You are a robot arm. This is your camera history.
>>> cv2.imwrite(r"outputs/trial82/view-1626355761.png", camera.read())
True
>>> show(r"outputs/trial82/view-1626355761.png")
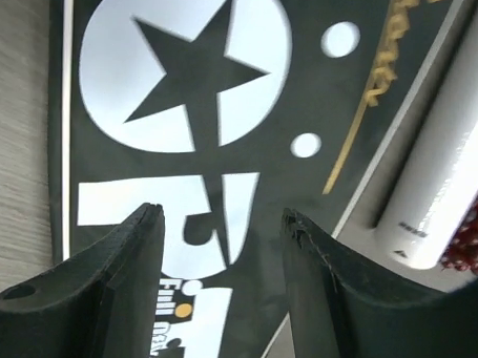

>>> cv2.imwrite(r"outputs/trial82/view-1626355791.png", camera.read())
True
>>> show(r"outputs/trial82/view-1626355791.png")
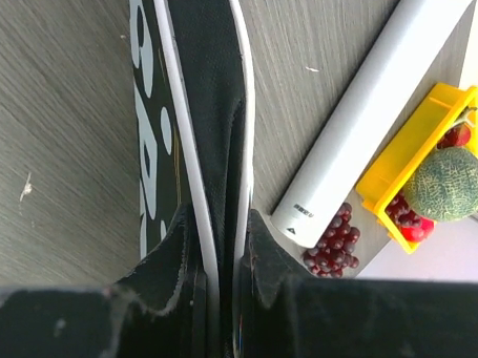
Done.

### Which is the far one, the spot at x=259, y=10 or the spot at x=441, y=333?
the spot at x=259, y=10

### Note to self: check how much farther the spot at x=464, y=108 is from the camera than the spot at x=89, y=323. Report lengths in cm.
58.9 cm

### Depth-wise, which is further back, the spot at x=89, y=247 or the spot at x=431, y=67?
the spot at x=431, y=67

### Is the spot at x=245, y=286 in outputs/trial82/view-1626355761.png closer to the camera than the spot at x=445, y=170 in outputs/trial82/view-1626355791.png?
yes

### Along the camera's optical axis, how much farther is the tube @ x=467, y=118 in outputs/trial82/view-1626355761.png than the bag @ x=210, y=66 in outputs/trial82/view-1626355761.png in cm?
13.6 cm

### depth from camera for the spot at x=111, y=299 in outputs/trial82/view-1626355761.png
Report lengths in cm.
7.7 cm

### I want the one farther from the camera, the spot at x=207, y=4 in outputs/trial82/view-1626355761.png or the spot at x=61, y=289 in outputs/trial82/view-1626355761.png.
the spot at x=207, y=4 in outputs/trial82/view-1626355761.png

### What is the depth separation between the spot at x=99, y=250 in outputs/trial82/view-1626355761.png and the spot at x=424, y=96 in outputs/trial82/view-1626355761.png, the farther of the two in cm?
25.9 cm

